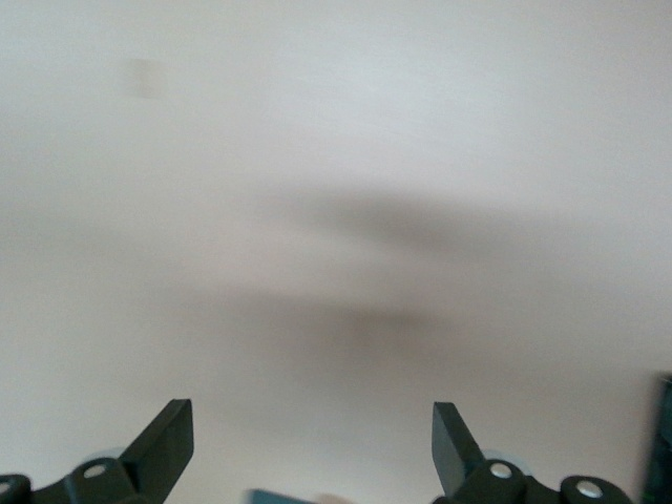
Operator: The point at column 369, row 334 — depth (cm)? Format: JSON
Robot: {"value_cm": 35.8}
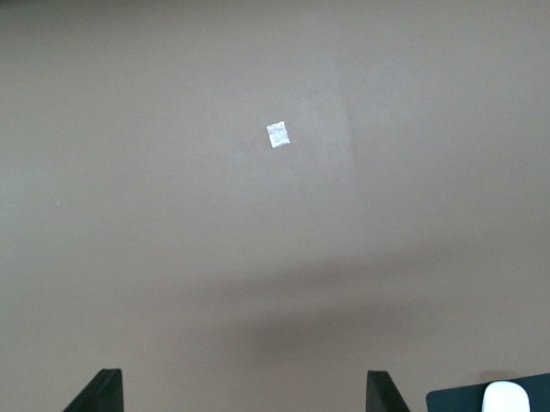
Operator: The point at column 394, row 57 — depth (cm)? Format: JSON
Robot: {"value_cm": 52.8}
